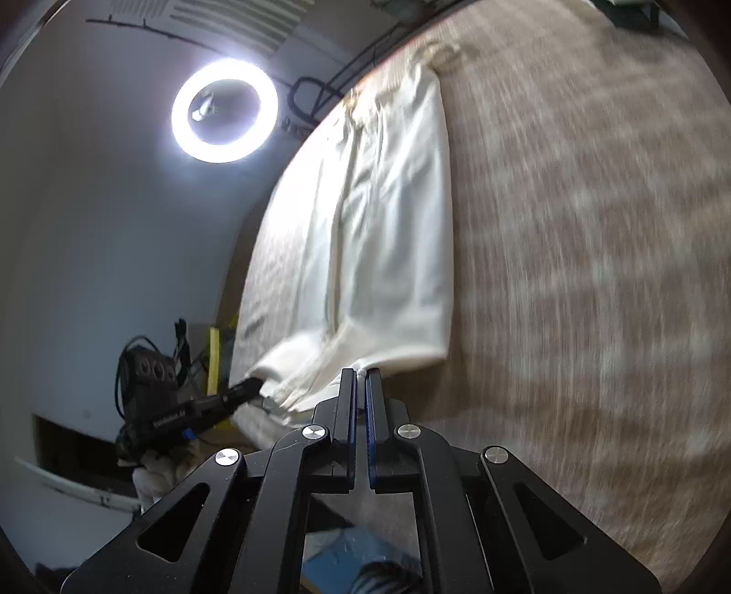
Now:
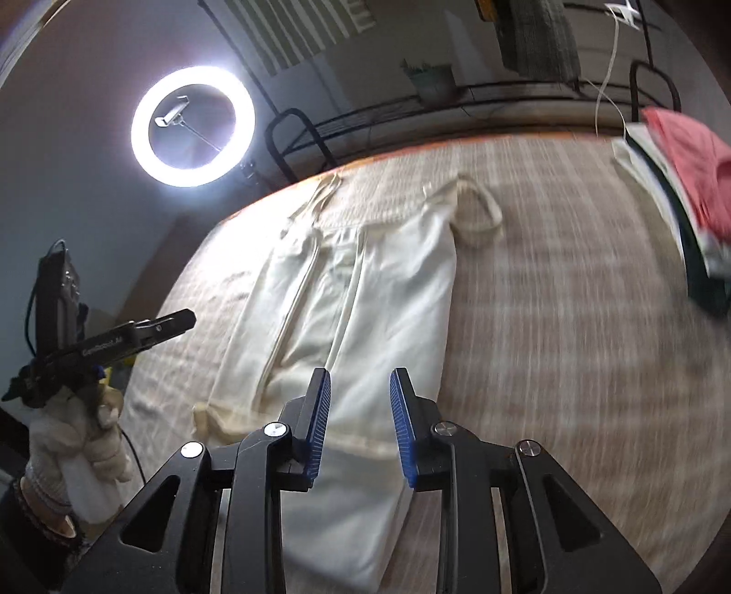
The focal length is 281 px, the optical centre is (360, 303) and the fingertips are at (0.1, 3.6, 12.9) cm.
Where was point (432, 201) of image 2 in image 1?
[413, 60]
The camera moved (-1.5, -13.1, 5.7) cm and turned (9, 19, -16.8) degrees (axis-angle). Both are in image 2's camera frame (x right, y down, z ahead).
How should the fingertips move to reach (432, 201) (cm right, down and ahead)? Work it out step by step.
In image 1: (413, 60)
Lens distortion: too large to triangulate
Estimated depth: about 25.2 cm
Right of the camera: about 6.9 cm
Down from the camera: about -9.8 cm
Offset = (right, down, depth) - fingertips = (6.9, -9.8, 25.2) - (0.1, 3.6, 12.9) = (6.8, -13.4, 12.3) cm
Would closing now pinch that exact spot? no
